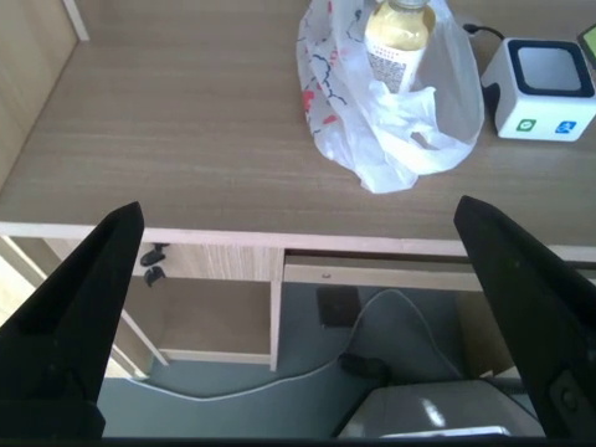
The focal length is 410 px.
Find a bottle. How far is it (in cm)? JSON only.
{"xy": [399, 32], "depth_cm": 37.8}
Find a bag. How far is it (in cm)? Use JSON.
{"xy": [399, 137], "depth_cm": 35.6}
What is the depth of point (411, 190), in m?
0.447
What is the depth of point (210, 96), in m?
0.527
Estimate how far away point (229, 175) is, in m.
0.454
